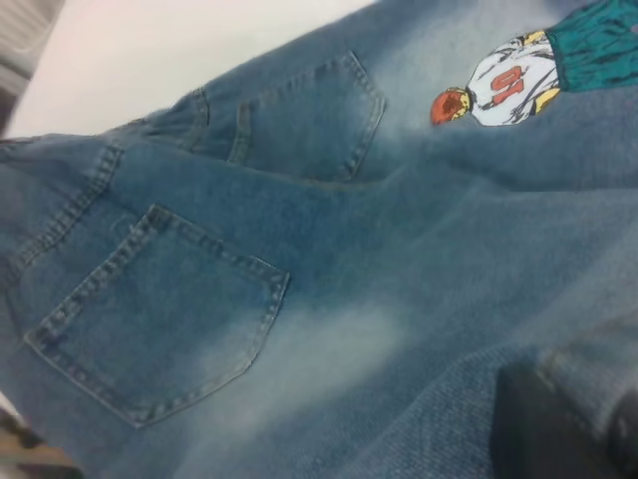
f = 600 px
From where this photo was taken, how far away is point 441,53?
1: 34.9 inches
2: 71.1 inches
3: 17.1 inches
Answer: 3
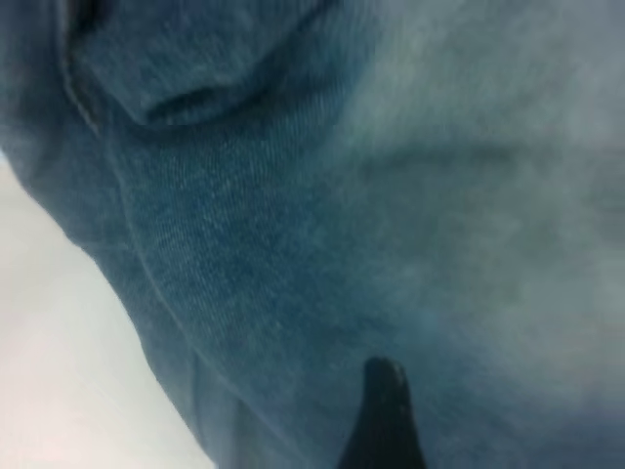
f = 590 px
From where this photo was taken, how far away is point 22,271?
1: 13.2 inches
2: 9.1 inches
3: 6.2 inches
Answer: 2
